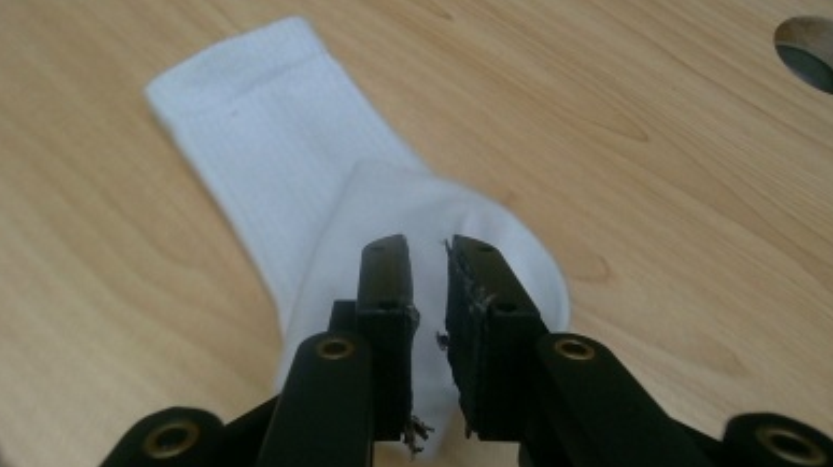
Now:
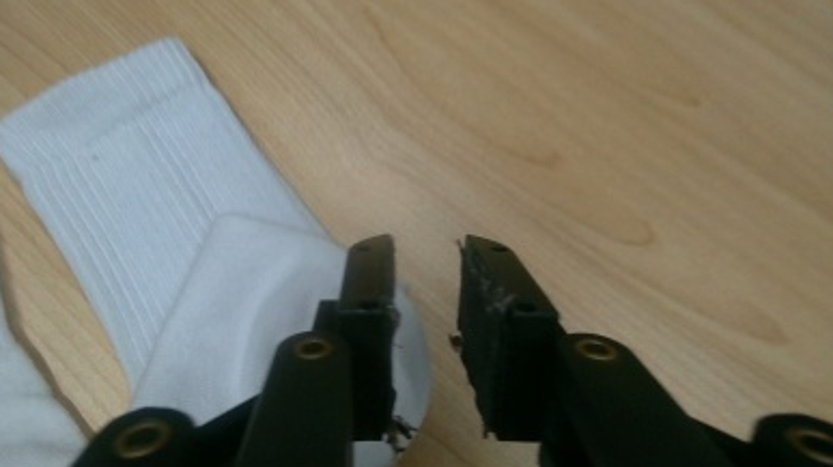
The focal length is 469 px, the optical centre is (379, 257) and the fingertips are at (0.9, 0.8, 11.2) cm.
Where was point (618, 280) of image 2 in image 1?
[578, 317]
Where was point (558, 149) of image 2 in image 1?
[513, 188]
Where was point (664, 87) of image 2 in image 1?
[613, 124]
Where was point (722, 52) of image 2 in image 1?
[667, 89]
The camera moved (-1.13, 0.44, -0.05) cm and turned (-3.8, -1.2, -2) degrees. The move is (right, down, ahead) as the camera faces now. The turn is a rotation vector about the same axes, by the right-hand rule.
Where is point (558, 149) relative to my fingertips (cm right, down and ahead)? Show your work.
Match in image 1: (513, 188)
Lens distortion: small
Without the rotation = (513, 188) rotated by (3.8, 1.2, 2) degrees = (528, 160)
Parallax in x = 528 − 558 = -30 px
Pixels from centre = 528 − 379 = 149 px
Depth = (focal length × move right − pixels from centre × move ahead) / parallax = (469 × (-1.13) − 149 × (-0.05)) / (-30) = (-529.97 − (-7.45)) / (-30) = -522.52 / (-30) = 17.4 cm
Right of the camera = (x − centre x) × depth / focal length = (558 − 379) × 17.4 / 469 = 6.6 cm
Down from the camera = (y − centre y) × depth / focal length = (149 − 257) × 17.4 / 469 = -4.0 cm
Offset = (right, down, depth) − fingertips = (6.6, -4.0, 17.4) − (0.9, 0.8, 11.2) = (5.7, -4.8, 6.2) cm
Would the fingertips close on that exact spot? no
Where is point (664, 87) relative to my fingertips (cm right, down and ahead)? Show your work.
Match in image 1: (613, 124)
Lens distortion: small
Without the rotation = (613, 124) rotated by (3.8, 1.2, 2) degrees = (636, 97)
Parallax in x = 636 − 664 = -28 px
Pixels from centre = 636 − 379 = 257 px
Depth = (focal length × move right − pixels from centre × move ahead) / parallax = (469 × (-1.13) − 257 × (-0.05)) / (-28) = (-529.97 − (-12.85)) / (-28) = -517.12 / (-28) = 18.5 cm
Right of the camera ≈ 11.4 cm
Down from the camera ≈ -6.8 cm
Offset = (right, down, depth) − fingertips = (11.4, -6.8, 18.5) − (0.9, 0.8, 11.2) = (10.5, -7.6, 7.3) cm
Would the fingertips close on that exact spot? no
